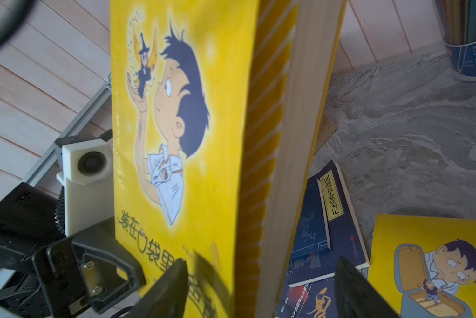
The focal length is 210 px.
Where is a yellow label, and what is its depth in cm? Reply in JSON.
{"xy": [335, 210], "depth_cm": 36.7}
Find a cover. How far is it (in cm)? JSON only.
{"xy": [464, 293], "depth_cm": 21.8}
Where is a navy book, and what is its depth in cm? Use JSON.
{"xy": [311, 268], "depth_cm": 33.7}
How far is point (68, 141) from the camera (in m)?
0.183
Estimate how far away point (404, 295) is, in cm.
25.1
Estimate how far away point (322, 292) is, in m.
0.311
